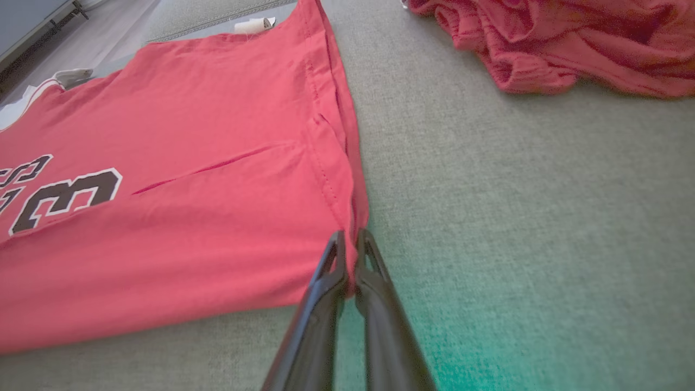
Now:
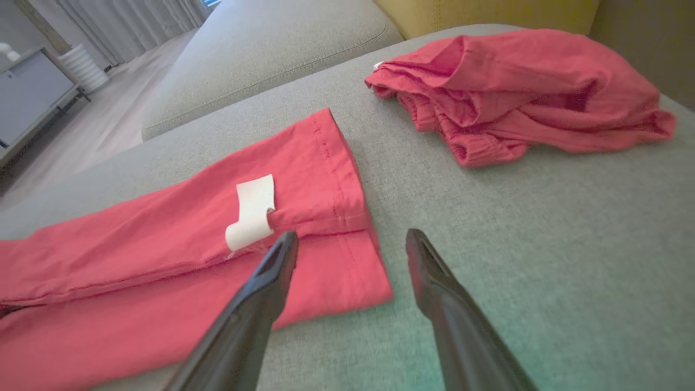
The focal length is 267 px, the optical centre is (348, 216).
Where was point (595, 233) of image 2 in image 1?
[637, 175]
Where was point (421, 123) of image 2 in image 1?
[462, 38]
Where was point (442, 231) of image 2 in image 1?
[470, 155]
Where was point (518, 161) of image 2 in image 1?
[563, 94]
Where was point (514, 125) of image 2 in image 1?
[568, 50]
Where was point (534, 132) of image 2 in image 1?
[588, 60]
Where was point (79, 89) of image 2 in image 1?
[75, 4]
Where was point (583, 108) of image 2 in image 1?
[647, 42]
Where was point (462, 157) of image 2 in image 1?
[504, 80]
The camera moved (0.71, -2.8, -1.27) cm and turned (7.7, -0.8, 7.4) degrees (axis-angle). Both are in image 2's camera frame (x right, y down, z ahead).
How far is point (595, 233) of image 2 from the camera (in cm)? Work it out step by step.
In image 1: (637, 175)
Lens distortion: too large to triangulate
Depth by eye ≈ 12.7 cm
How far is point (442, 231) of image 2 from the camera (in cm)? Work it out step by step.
In image 1: (470, 155)
Lens distortion: small
Without the rotation = (470, 155) rotated by (-7.7, 0.8, -7.4) degrees = (465, 176)
Shift in y = 176 − 231 = -55 px
Pixels from centre = 176 − 216 = -40 px
Depth = (focal length × move down − pixels from centre × move ahead) ÷ shift = (267 × (-2.8) − (-40) × (-1.27)) ÷ (-55) = (-747.6 − 50.8) ÷ (-55) = -798.4 ÷ (-55) = 14.5 cm
